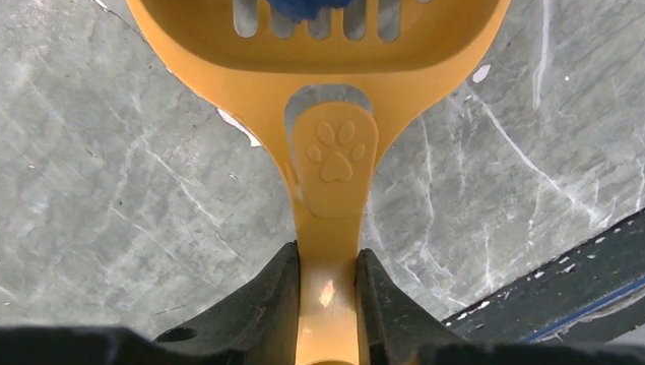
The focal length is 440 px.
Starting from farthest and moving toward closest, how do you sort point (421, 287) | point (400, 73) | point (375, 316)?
point (421, 287)
point (400, 73)
point (375, 316)

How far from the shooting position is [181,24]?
11.4cm

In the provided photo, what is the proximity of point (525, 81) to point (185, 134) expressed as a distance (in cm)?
13.6

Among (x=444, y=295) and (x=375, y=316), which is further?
(x=444, y=295)

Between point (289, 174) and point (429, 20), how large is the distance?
0.059 m

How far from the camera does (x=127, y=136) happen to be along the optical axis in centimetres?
16.9

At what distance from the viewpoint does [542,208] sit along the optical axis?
0.715 feet

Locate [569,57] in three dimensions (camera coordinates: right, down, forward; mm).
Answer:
(98, -49, 169)

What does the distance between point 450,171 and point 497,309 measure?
4.79 inches

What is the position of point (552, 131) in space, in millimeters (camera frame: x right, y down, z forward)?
(102, -23, 189)

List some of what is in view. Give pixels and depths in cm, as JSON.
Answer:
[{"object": "yellow-orange slotted scoop", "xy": [332, 159], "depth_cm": 11.7}]

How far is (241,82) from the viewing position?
0.113m

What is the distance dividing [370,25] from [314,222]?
0.057m

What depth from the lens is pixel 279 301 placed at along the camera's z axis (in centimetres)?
9.5

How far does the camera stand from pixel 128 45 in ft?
0.491

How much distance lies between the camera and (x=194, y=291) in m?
0.224

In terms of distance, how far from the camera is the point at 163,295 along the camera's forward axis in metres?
0.224

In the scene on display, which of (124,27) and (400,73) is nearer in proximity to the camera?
(400,73)
